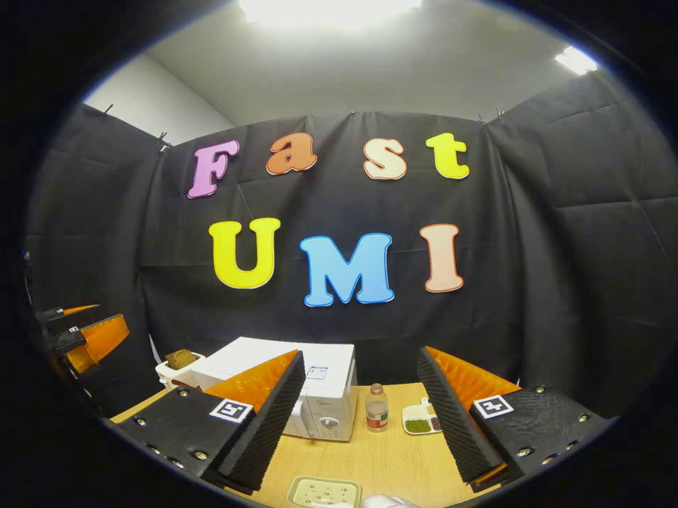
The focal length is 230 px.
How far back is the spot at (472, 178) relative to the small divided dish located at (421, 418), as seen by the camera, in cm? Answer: 40.6
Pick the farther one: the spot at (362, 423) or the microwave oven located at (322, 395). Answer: spot at (362, 423)
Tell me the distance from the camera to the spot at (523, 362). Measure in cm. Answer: 56.9
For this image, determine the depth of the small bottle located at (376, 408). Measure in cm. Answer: 43.3
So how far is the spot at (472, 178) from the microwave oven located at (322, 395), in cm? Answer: 109.6
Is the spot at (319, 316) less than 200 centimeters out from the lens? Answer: Yep.
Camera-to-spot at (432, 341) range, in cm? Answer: 78.7
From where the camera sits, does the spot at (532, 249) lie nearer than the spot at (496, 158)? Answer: Yep.
